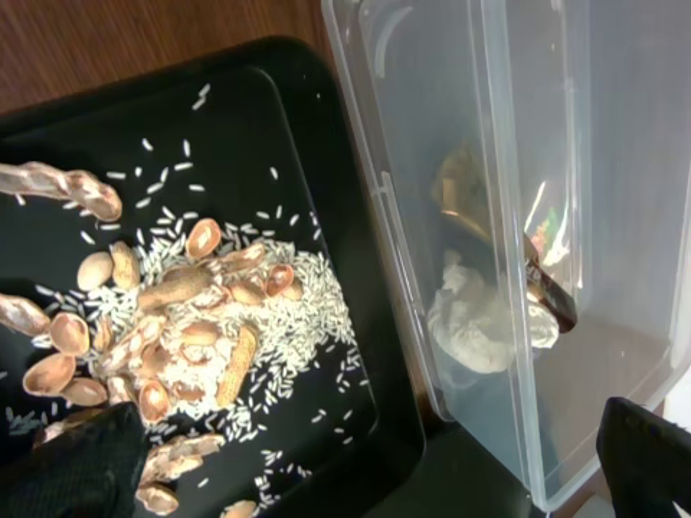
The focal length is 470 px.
Q1. How far back from the lens is the spot at pixel column 196, row 415?
A1. 248 mm.

Q2. is the spot at pixel column 146, row 104 behind the spot at pixel column 255, row 202 depth-wise
Answer yes or no.
A2. No.

Q3. closer to camera: the spot at pixel column 511, row 226 or the spot at pixel column 585, row 38?
A3. The spot at pixel column 511, row 226.

Q4. Could you tell me how far apart the spot at pixel column 196, row 415 and the spot at pixel column 255, row 202 really are?
A4. 116 mm.

Q5. How far does the camera sit from the spot at pixel column 683, row 281?
A5. 315 mm.

Q6. What distance separates the spot at pixel column 146, row 104 from the spot at pixel column 349, row 102?
A6. 95 mm.

Q7. the depth at the spot at pixel column 349, row 102?
A7. 238 mm.

